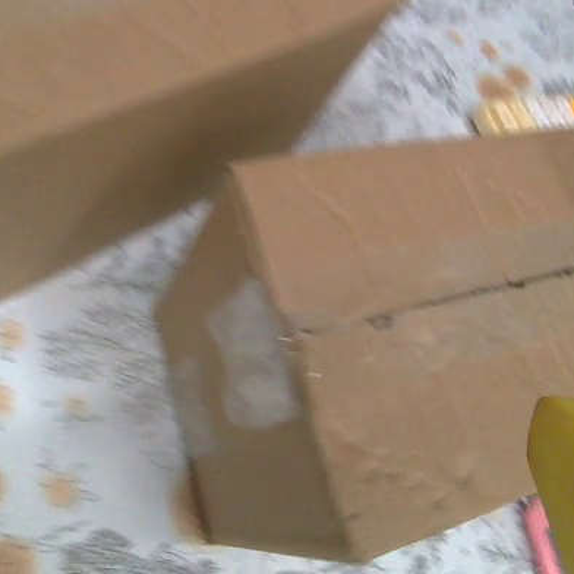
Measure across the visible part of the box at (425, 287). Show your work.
Actual size: about 14.0 cm
Edges: (410, 143), (450, 526)
Apparent size = sqrt((450 - 410)^2 + (526 - 143)^2) = 385 px
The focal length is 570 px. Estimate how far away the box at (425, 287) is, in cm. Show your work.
Depth = focal length * actual size / apparent size = 570 * 14.0 / 385 = 20.7 cm
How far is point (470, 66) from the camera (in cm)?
54.8
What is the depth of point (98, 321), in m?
0.336
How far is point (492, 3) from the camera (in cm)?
60.9
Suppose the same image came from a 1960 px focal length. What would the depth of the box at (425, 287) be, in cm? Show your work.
Depth = focal length * actual size / apparent size = 1960 * 14.0 / 385 = 71.3 cm
